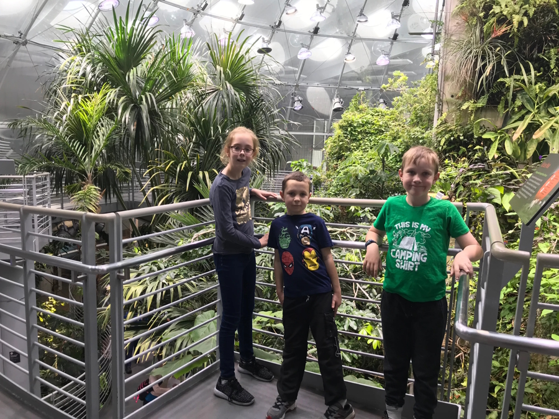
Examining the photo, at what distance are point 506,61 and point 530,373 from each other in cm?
489

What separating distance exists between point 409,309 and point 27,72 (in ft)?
38.8

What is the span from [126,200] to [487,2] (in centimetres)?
987

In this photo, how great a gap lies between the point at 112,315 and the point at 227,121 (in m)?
3.80

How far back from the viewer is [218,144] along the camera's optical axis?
17.1 ft

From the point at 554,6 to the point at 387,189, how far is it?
300cm

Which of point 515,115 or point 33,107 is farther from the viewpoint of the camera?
point 33,107

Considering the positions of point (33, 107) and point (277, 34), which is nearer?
point (33, 107)

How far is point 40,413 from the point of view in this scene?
7.27 ft

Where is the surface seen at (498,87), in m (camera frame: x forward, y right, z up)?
(4.95, 2.71, 1.51)

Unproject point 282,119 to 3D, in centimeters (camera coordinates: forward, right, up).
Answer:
(661, 5, 149)

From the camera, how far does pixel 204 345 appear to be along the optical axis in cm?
258

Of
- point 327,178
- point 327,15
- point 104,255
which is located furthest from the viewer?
point 327,15

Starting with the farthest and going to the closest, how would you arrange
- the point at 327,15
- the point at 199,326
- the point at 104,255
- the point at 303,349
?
the point at 327,15 → the point at 104,255 → the point at 199,326 → the point at 303,349

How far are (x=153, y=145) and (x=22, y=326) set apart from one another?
4026 mm

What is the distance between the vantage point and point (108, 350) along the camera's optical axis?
4422 mm

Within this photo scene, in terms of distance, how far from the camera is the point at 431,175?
1.71m

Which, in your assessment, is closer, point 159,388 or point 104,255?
point 159,388

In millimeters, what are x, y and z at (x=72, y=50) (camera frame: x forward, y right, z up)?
(6594, -3410, 2625)

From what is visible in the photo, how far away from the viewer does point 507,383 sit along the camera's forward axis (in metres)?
1.14

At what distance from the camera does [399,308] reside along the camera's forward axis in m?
1.77

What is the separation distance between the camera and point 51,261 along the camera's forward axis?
2.00m

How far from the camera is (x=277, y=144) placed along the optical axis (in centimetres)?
619
